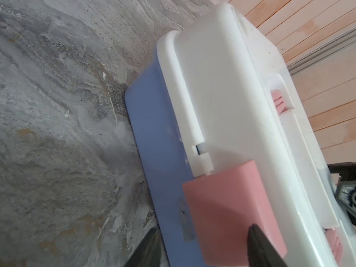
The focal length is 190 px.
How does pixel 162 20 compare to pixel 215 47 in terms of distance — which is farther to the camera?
pixel 162 20

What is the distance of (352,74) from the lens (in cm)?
61.0

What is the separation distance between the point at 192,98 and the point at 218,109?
0.071ft

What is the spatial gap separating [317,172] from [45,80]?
0.228 metres

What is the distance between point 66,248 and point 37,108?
9.3 cm

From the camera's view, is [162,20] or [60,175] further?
[162,20]

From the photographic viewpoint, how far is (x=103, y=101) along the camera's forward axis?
0.189 meters

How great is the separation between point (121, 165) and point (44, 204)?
0.057 metres

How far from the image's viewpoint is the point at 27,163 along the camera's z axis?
0.139 meters

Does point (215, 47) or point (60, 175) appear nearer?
point (215, 47)

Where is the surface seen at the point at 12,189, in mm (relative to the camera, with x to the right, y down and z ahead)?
(-97, 30, 131)

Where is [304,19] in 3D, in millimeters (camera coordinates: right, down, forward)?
(427, -358, 583)

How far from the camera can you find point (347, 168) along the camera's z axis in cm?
21.2

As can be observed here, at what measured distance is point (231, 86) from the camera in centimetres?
11.7

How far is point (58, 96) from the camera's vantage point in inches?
6.46

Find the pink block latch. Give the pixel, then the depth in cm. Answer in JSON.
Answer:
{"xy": [231, 205], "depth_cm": 9.6}

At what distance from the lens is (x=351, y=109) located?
597 mm

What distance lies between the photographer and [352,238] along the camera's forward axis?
153 millimetres
